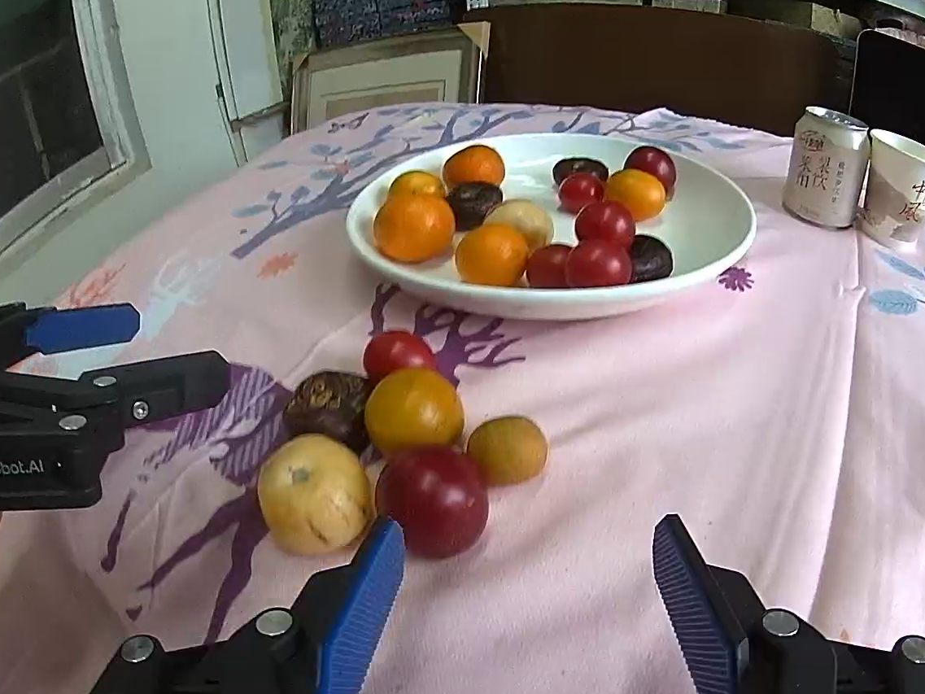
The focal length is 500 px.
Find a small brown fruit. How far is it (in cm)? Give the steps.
Pixel: (508, 450)
Edges: (488, 420), (530, 479)
Apparent span = √((530 - 488)² + (479 - 420)²) = 72 px
Physical span ≈ 2.6 cm
Distance = focal length × physical span / apparent span = 500 × 2.6 / 72 = 18.1 cm
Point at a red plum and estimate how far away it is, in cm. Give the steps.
Pixel: (432, 500)
Edges: (425, 448), (441, 559)
Apparent span = √((441 - 425)² + (559 - 448)²) = 112 px
Physical span ≈ 3.6 cm
Distance = focal length × physical span / apparent span = 500 × 3.6 / 112 = 16.1 cm
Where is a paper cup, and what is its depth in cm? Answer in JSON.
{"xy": [904, 185], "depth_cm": 26.9}
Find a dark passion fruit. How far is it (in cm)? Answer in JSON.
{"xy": [326, 399], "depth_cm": 19.2}
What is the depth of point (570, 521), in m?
0.172
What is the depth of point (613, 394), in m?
0.214
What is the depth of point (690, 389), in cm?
21.5
